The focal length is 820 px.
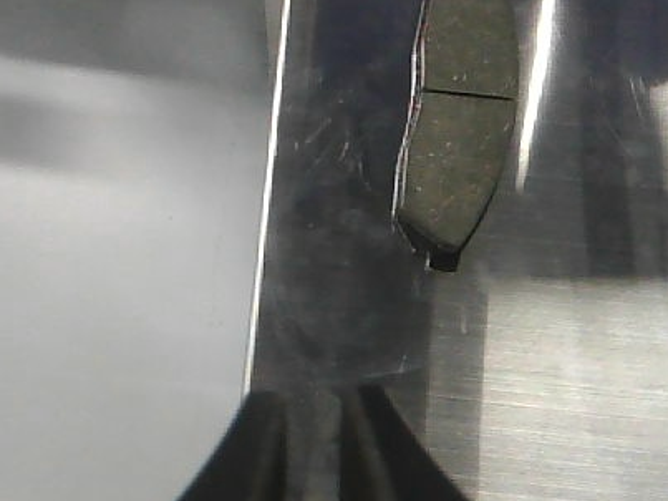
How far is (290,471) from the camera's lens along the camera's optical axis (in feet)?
0.819

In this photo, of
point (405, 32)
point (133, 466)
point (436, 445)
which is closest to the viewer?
point (436, 445)

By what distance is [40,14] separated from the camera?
1247 millimetres

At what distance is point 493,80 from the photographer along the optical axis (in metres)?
0.281

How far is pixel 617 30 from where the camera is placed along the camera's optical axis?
294 mm

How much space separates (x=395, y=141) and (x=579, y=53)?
7.3cm

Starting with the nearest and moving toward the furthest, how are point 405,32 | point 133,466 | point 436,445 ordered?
point 436,445, point 405,32, point 133,466

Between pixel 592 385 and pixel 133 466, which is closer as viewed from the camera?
pixel 592 385

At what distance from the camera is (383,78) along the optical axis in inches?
11.27

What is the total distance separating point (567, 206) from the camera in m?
0.275

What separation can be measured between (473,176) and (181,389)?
92.1cm

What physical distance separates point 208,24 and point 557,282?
1085 millimetres

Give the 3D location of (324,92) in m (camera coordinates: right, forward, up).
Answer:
(-0.004, 0.287, 0.056)

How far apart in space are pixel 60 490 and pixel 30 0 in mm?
730

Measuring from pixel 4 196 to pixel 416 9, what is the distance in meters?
1.018

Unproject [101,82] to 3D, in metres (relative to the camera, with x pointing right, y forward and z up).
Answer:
(-0.351, 1.227, 0.255)

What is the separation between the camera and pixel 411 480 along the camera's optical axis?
86 millimetres

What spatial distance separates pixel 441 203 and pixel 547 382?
0.066 meters

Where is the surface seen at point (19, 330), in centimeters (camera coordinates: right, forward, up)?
(-43.5, 112.3, -11.1)

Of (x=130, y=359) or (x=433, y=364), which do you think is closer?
(x=433, y=364)

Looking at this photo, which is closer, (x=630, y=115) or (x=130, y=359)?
(x=630, y=115)

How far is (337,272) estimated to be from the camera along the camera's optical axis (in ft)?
0.881

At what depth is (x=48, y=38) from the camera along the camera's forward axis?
123.9cm
